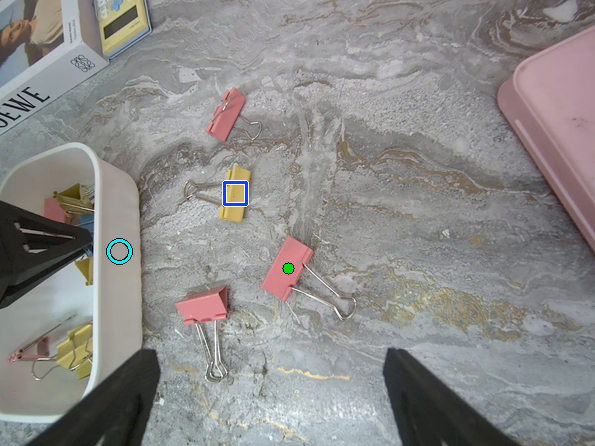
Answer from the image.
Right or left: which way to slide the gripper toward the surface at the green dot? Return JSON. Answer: {"result": "right"}
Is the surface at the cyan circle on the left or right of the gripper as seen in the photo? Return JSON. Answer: {"result": "left"}
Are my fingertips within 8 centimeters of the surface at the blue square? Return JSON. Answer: {"result": false}
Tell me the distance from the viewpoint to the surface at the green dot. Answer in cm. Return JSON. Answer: {"result_cm": 23.1}
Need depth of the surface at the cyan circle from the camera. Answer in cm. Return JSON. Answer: {"result_cm": 25.7}
